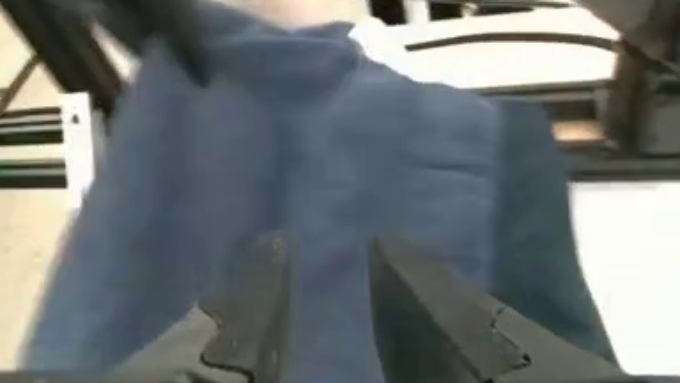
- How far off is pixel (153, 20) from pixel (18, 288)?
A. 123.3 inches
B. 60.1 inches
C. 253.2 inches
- B
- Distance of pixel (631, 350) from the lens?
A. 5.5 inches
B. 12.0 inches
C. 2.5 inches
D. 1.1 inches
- B
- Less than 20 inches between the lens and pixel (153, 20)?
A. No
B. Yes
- B
